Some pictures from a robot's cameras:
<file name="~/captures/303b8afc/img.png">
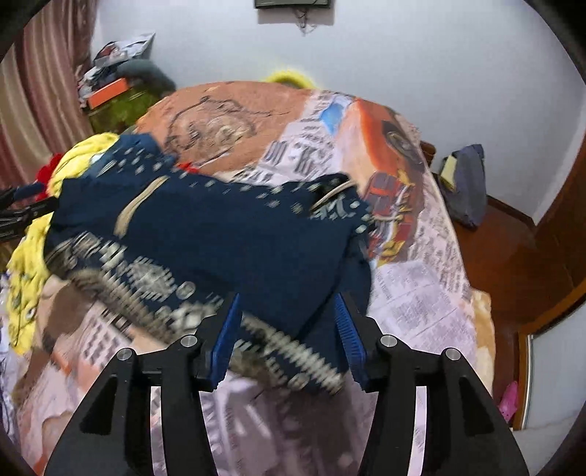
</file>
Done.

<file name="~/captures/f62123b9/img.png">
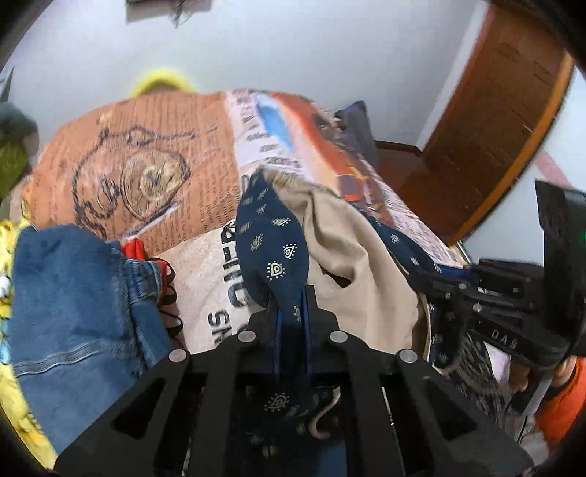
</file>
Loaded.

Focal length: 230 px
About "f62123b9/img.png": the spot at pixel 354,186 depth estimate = 42.2 centimeters
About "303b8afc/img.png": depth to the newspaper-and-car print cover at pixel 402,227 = 32.2 centimeters
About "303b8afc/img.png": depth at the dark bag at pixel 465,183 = 91.1 centimeters
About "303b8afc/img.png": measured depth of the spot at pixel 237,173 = 37.0 centimeters
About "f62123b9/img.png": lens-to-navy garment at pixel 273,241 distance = 14.1 centimeters
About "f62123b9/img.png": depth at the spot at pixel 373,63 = 104.2 centimeters
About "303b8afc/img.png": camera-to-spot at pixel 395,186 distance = 37.9 centimeters
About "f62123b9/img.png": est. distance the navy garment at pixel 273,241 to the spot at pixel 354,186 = 32.6 centimeters
